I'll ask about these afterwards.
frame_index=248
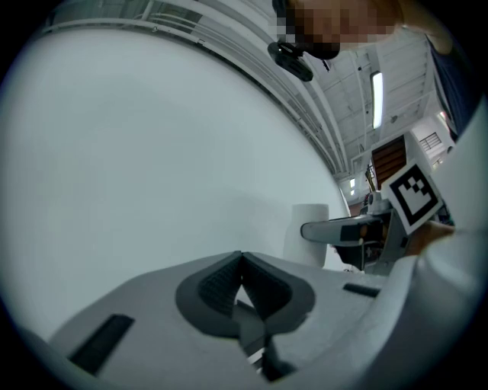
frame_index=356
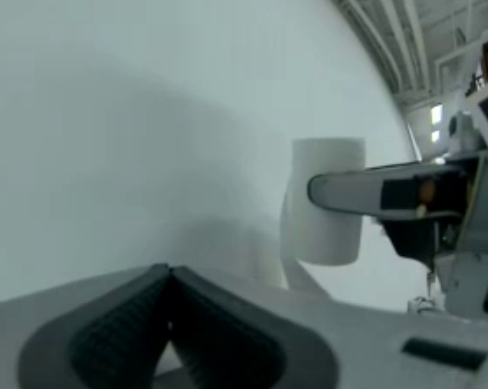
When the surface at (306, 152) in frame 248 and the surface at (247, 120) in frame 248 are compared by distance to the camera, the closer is the surface at (247, 120) in frame 248.
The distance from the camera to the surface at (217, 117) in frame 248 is 35.2 centimeters.
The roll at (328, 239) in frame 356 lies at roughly 23.0 centimeters from the camera.
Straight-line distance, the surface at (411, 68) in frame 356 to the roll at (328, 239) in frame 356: 303.6 centimeters.
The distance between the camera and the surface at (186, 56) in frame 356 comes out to 29.3 centimeters.
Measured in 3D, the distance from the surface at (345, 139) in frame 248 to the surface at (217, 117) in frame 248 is 252.8 centimeters.
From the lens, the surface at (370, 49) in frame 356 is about 208.2 centimeters away.
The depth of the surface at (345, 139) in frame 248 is 164.4 centimeters.
